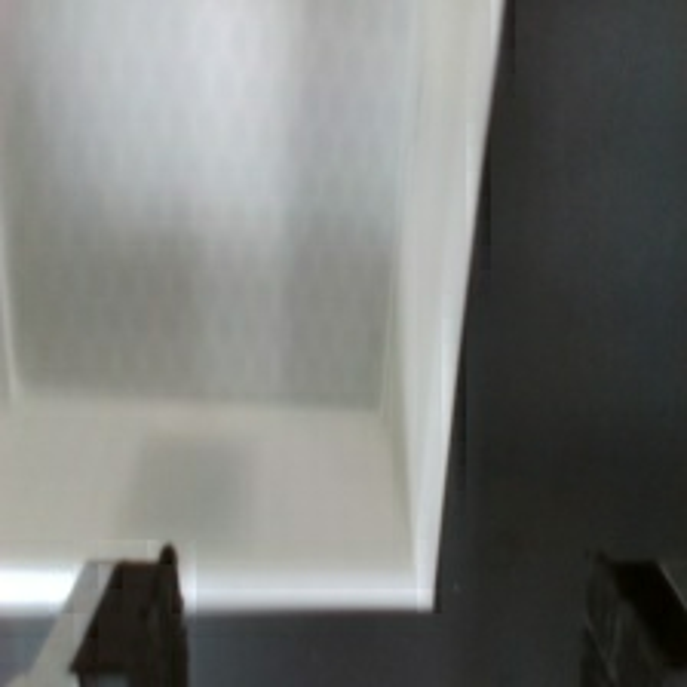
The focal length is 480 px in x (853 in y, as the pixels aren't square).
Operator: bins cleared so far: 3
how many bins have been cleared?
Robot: 3 bins
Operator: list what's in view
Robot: white bin, dark surface, gripper fingers
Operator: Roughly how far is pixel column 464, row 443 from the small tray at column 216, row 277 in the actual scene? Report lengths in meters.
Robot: 0.076
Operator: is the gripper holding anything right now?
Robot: No, there's nothing between the fingers.
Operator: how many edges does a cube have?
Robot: A cube has 12 edges.
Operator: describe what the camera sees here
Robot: A blurry close view of an empty white bin with a textured base on a dark surface, with dark gripper fingertips at the bottom edge.
